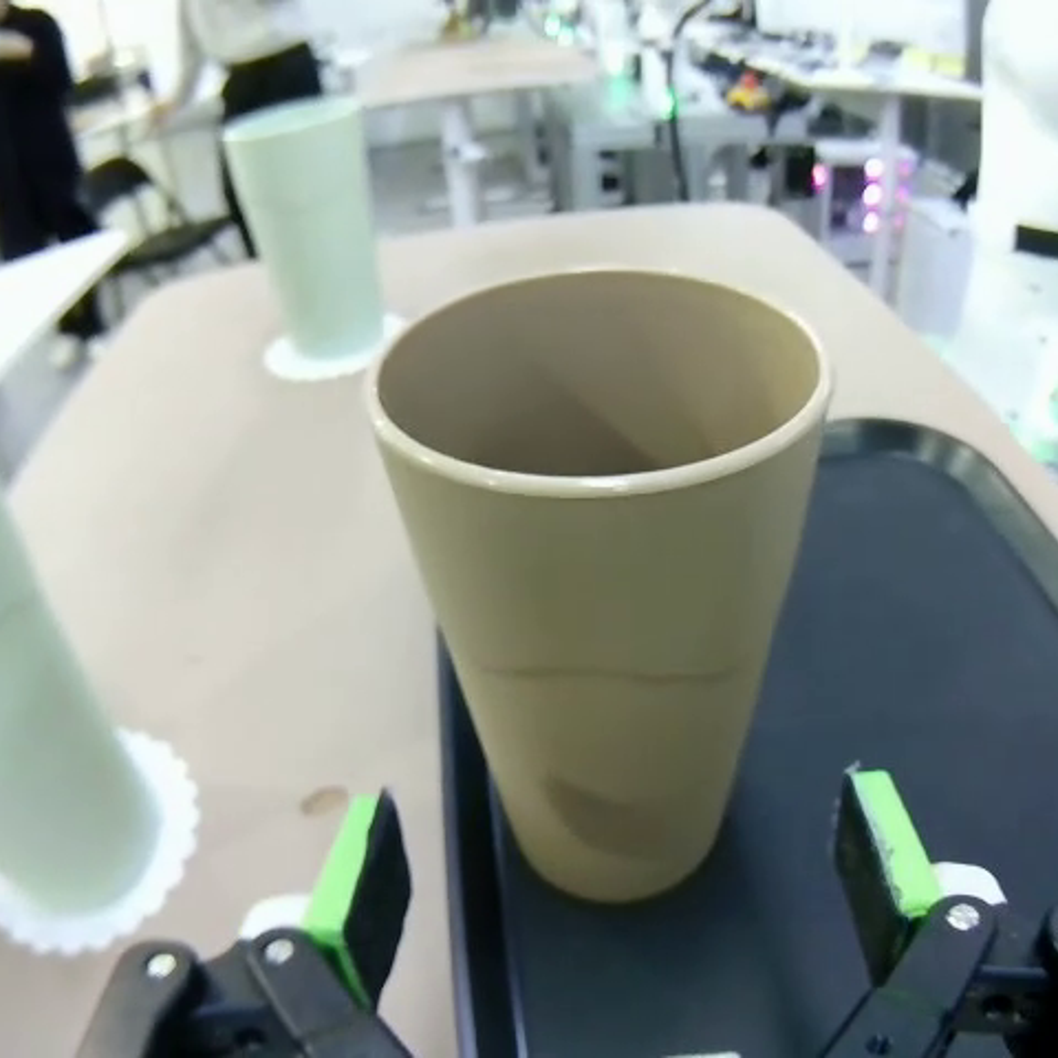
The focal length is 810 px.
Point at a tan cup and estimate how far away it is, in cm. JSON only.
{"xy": [605, 574], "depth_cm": 12.3}
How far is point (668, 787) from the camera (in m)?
0.17
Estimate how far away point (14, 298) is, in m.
0.76
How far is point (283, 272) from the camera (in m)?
0.45
